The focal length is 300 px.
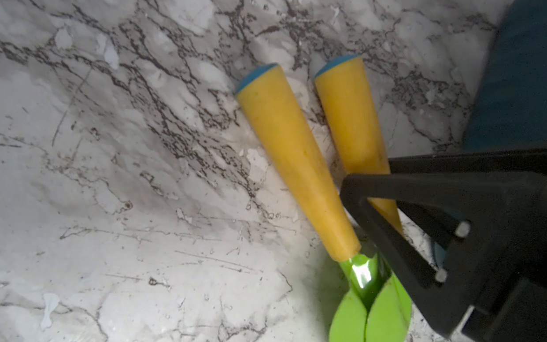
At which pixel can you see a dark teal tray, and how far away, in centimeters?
(537, 78), 22.2 centimeters

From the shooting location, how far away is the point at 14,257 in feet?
0.36

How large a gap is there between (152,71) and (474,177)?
14.1cm

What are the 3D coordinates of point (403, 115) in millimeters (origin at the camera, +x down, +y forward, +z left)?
(-33, 224, -84)

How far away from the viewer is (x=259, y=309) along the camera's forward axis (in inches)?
6.67

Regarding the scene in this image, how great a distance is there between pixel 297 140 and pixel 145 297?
10.6 centimetres

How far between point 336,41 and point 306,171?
0.280ft

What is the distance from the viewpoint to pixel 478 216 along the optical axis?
123mm

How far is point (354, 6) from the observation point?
202 millimetres

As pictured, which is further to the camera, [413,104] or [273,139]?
[413,104]

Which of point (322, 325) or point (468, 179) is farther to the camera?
point (322, 325)

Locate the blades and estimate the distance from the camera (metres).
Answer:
[368,339], 0.176 metres

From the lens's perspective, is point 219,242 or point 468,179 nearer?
point 468,179

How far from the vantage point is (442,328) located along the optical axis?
0.424ft

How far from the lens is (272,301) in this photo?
174 mm

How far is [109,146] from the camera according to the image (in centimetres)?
13.0

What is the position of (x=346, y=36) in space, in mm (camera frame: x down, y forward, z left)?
(-74, 199, -41)

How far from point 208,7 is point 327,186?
0.10 meters

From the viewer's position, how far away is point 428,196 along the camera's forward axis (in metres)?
0.14
